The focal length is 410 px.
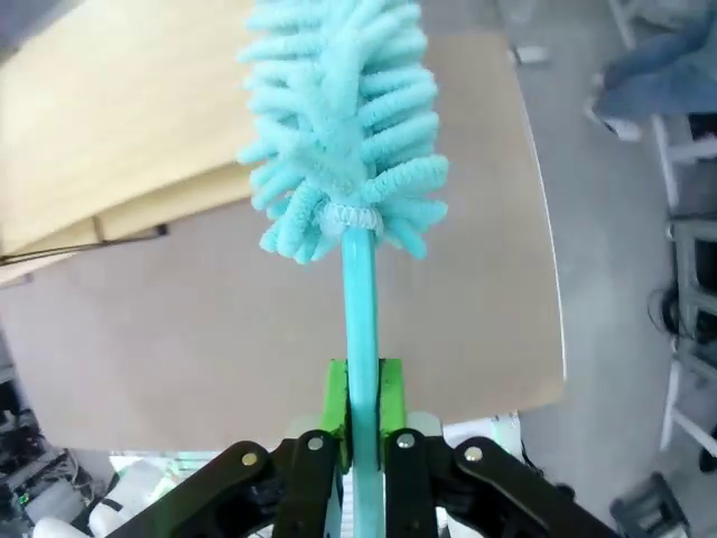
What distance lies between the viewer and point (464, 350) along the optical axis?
0.61 m

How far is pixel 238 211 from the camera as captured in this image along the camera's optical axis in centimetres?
60.6

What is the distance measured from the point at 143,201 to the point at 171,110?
24.3 centimetres

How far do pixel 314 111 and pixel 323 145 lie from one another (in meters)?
0.01

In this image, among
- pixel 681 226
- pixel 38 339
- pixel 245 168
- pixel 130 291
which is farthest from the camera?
pixel 681 226

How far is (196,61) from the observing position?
240mm

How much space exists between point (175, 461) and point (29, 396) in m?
0.42

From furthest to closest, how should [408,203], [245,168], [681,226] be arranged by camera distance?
[681,226], [245,168], [408,203]

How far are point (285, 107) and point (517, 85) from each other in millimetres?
538

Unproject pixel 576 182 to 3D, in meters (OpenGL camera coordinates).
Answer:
(0.783, 0.342, -1.288)

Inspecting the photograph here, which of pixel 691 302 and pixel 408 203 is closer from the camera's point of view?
pixel 408 203

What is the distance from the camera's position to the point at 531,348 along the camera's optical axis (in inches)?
23.53

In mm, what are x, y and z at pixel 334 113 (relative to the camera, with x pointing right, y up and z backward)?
(-7, 46, -108)

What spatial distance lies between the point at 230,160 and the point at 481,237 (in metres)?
0.42

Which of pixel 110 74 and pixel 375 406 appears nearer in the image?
pixel 375 406

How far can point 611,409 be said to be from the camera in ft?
4.64

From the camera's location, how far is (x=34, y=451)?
1.68m

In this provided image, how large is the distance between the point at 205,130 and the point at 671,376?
190.1 cm

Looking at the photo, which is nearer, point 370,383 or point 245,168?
point 370,383

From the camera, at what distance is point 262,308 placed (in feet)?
2.08

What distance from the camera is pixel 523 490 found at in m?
0.08

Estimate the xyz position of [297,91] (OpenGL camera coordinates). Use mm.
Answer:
(-18, 55, -111)

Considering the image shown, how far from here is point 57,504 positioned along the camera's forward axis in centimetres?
169.7
